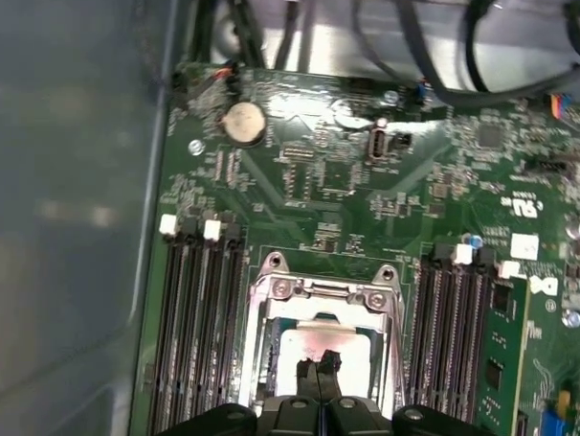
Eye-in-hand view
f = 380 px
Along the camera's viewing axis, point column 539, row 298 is 7.4 inches out.
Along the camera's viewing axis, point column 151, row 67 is 6.4 inches out.
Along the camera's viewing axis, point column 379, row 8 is 8.3 inches out.
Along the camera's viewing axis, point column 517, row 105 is 7.5 inches out.
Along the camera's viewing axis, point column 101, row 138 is 5.6 inches out.
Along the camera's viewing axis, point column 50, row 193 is 4.6 inches out.
